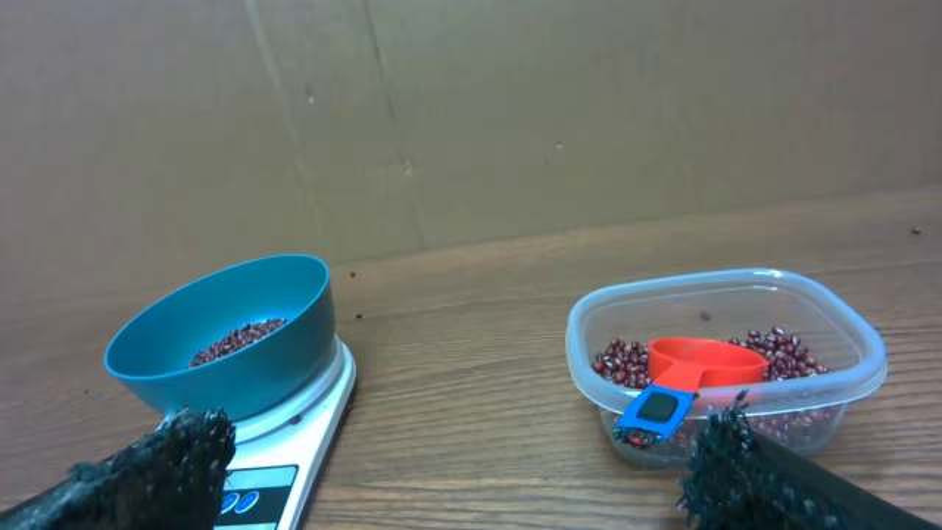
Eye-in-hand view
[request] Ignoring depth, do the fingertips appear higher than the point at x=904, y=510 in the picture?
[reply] yes
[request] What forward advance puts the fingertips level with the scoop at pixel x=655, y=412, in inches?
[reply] 3.6
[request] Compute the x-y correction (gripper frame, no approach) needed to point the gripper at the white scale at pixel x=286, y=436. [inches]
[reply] 5.2 to the left, 7.3 down
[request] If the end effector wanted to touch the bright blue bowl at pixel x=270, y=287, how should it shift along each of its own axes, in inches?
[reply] 7.4 to the left, 5.4 down, 12.8 forward
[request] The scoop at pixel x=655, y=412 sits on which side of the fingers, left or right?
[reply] right
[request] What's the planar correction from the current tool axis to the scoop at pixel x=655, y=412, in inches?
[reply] 3.2 to the right, 2.9 down
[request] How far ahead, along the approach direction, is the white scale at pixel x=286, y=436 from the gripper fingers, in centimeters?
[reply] 18.6
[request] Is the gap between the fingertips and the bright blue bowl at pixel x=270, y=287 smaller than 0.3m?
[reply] no
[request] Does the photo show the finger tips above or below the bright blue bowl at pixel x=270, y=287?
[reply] below
